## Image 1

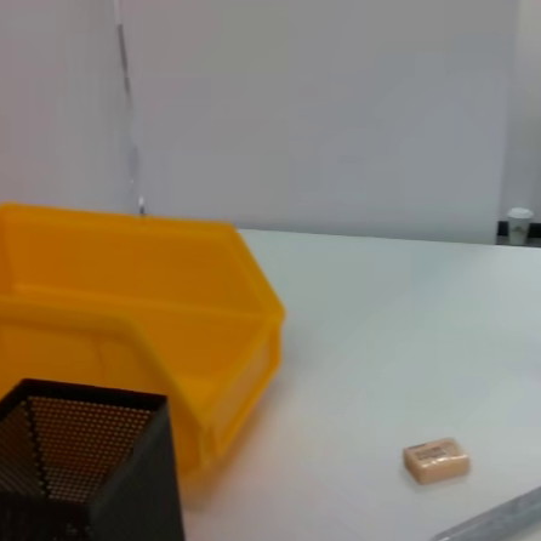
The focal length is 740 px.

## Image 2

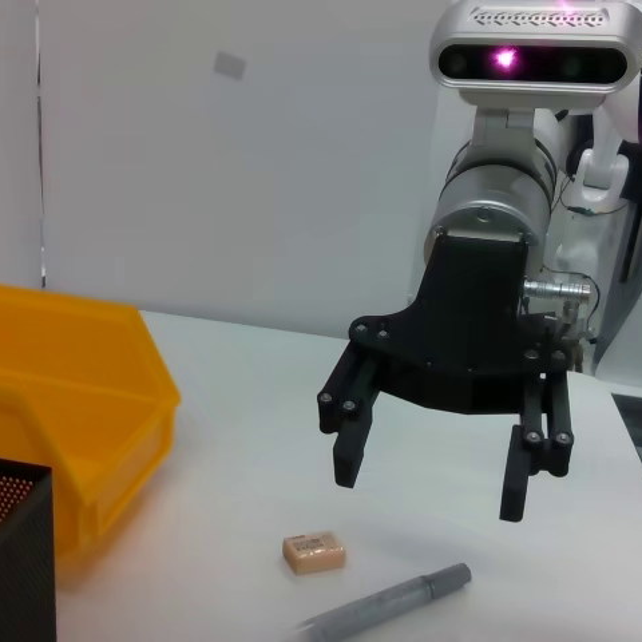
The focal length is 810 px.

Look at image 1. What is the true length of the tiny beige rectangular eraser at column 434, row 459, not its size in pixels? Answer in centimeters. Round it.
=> 4
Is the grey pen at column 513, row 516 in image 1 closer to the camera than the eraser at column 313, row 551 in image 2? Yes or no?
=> yes
